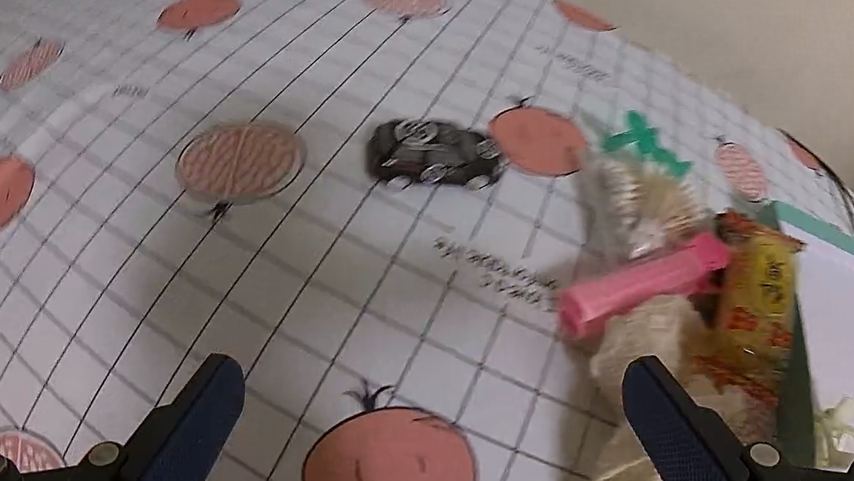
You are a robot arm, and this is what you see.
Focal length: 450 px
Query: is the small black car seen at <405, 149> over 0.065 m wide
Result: no
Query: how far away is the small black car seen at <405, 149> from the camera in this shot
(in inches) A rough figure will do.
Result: 9
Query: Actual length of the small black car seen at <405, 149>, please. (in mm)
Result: 73
